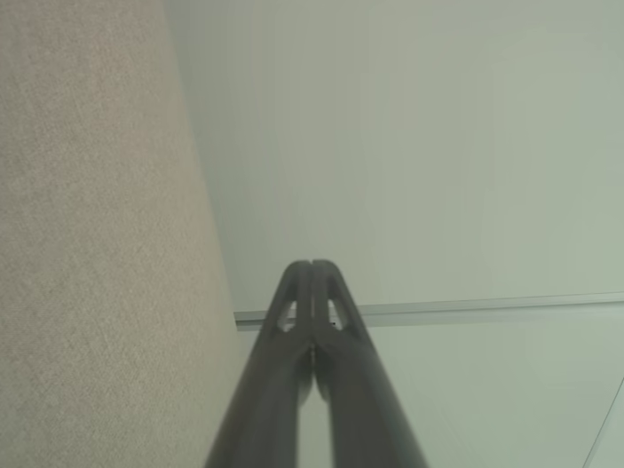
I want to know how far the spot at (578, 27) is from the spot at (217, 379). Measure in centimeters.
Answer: About 55.8 centimeters.
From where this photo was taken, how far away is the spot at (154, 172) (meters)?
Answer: About 0.315 meters.
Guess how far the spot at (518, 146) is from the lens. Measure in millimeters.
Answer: About 541 millimeters.
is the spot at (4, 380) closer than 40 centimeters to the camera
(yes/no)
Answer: Yes.
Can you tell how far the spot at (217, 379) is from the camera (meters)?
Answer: About 0.467 meters.
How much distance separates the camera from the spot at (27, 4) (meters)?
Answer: About 0.184 meters.
